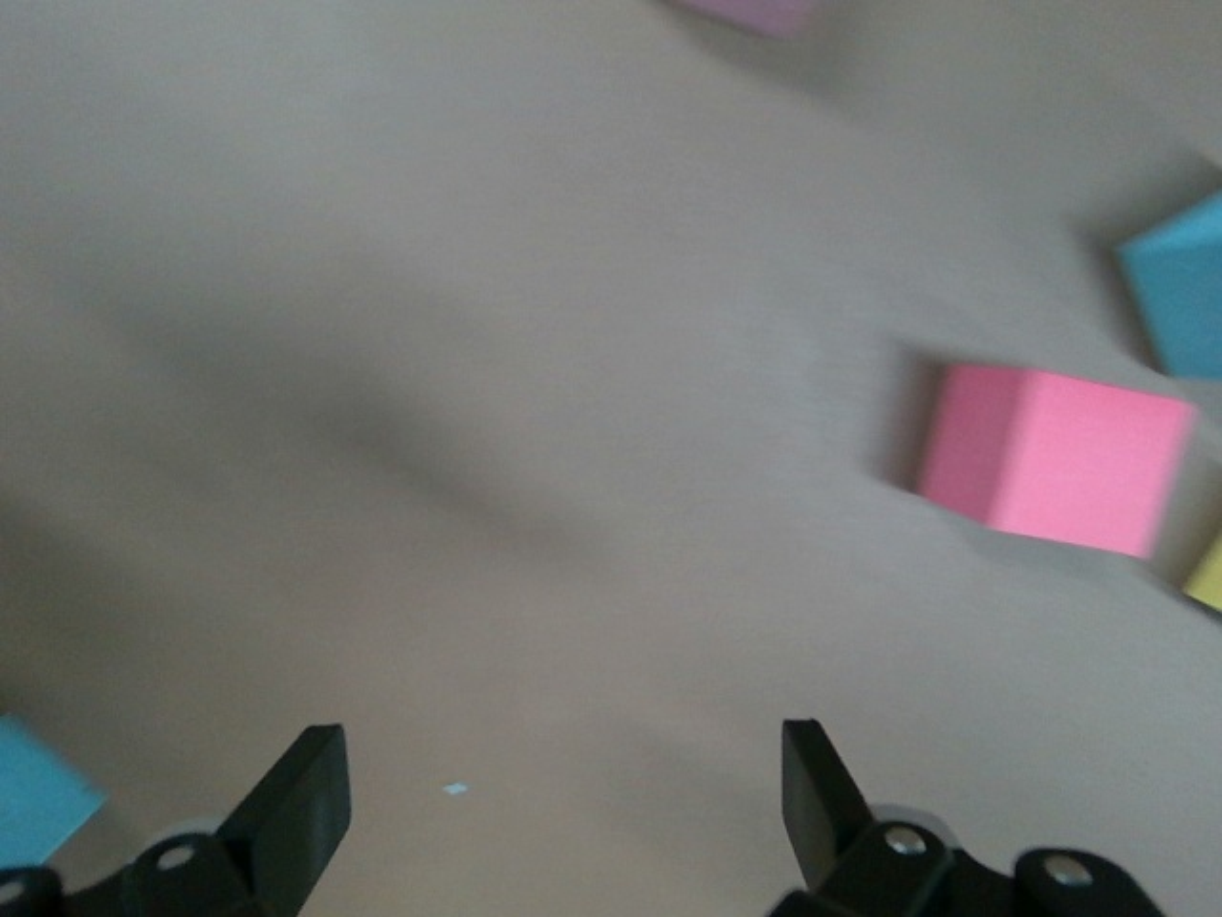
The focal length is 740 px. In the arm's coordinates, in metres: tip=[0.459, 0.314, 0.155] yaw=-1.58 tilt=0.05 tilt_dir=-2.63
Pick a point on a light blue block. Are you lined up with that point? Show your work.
Light blue block: at (1173, 262)
Spot straight below the gripper: (578, 542)
Gap right in the image: about 0.235 m
Gap up in the image: about 0.112 m
Image right, in the arm's axes = (cos(yaw), sin(yaw)) = (cos(-1.58), sin(-1.58)) = (-0.009, -1.000)
Image up, in the arm's axes = (-sin(yaw), cos(yaw)) = (1.000, -0.009)
Move = gap right * image right + gap up * image up = 0.235 * (-0.009, -1.000) + 0.112 * (1.000, -0.009) = (0.110, -0.236) m
Goal = tip + move = (0.459, 0.314) + (0.110, -0.236) = (0.569, 0.078) m
Distance to move = sqrt(0.110^2 + (-0.236)^2) = 0.260 m
Lined up (within 0.02 m)? 0.260 >= 0.02, so no
